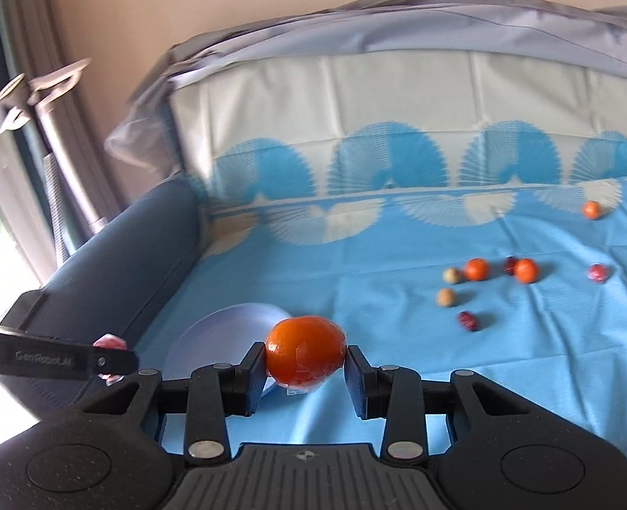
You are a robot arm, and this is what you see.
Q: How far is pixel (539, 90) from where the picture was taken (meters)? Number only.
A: 0.559
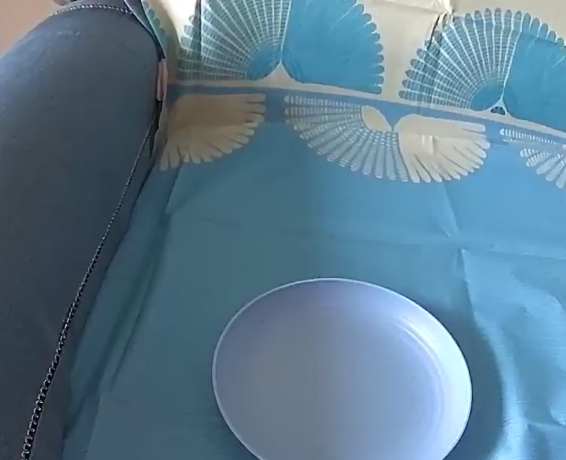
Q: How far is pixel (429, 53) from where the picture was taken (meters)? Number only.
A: 0.694
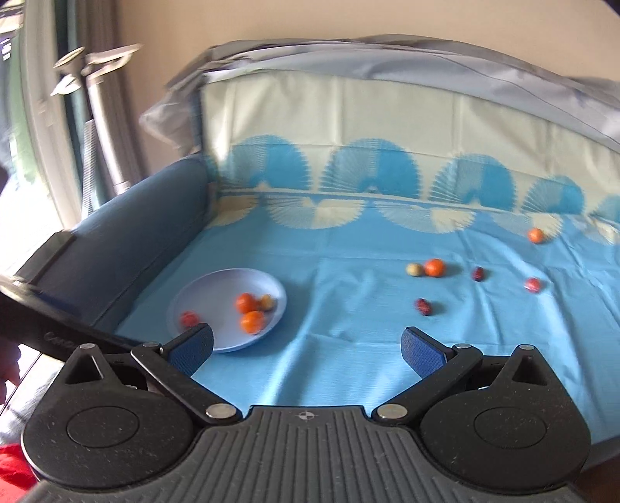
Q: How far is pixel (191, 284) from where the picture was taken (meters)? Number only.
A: 0.494
